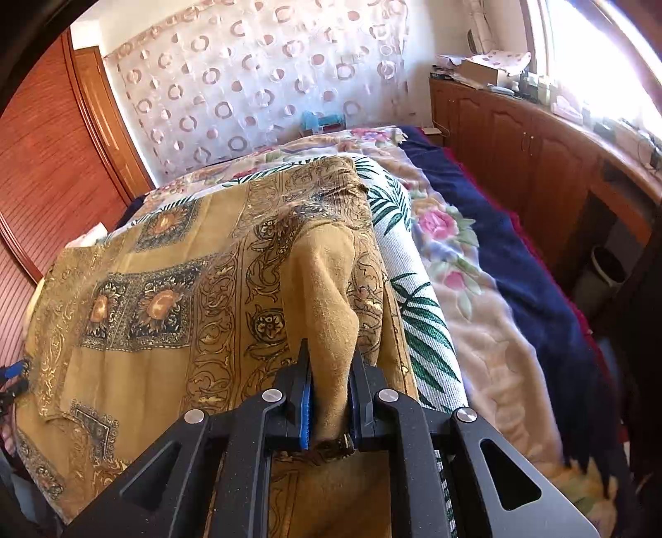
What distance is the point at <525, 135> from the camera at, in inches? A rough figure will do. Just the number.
31
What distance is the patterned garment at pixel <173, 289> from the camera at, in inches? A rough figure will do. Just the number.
6
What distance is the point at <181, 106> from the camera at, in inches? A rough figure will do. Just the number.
54
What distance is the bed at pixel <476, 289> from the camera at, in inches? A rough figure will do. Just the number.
17
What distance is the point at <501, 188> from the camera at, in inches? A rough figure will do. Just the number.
43
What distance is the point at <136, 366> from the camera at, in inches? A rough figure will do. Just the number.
5
